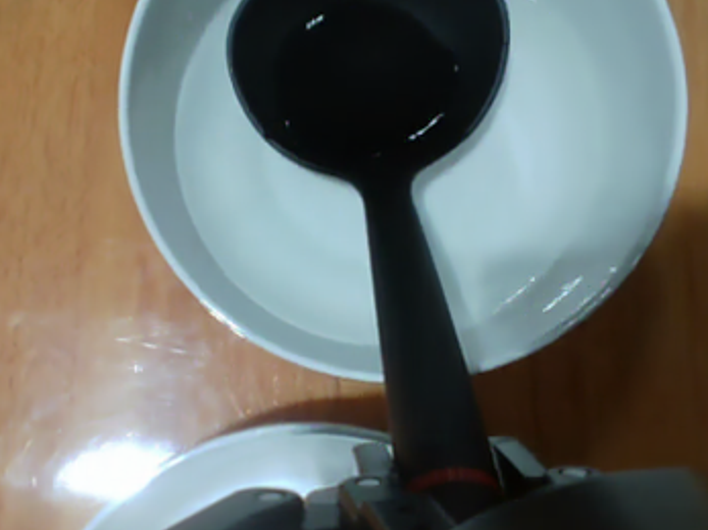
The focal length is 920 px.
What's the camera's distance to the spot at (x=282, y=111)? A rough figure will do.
33 cm
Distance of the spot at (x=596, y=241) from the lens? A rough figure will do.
32 cm
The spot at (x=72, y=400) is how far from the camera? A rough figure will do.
36 cm
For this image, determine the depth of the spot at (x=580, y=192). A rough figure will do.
34 cm
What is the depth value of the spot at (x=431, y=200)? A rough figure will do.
36 cm
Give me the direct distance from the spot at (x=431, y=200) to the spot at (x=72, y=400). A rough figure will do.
16 cm
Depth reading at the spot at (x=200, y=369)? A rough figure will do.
36 cm
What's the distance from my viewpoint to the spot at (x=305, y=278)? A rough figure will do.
35 cm
